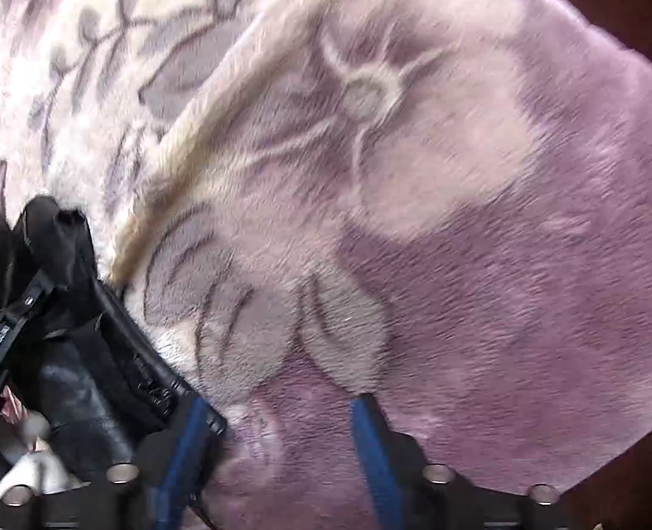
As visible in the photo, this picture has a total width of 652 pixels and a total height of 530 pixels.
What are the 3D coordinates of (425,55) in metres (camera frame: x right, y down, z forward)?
(0.054, -0.110, 0.169)

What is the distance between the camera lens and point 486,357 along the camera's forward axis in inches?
7.66

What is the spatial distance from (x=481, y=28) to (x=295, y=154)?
12.9cm

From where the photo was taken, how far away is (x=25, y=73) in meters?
0.285

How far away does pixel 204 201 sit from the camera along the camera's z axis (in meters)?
0.238

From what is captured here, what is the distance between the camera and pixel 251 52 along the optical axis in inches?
7.79

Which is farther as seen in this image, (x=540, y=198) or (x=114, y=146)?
(x=114, y=146)

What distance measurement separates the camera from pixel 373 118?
7.42 inches

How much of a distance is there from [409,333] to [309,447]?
124 mm

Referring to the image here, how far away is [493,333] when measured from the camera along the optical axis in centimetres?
19.0

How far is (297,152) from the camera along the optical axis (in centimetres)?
20.8

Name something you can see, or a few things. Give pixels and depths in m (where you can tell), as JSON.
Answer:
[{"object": "purple blanket", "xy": [462, 199], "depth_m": 0.182}, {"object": "jacket", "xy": [64, 271]}]

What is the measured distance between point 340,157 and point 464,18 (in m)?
0.107

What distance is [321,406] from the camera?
0.243 metres

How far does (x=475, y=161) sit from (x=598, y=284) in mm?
93

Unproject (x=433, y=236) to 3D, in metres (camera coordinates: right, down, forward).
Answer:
(0.057, -0.016, 0.192)

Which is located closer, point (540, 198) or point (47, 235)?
point (540, 198)
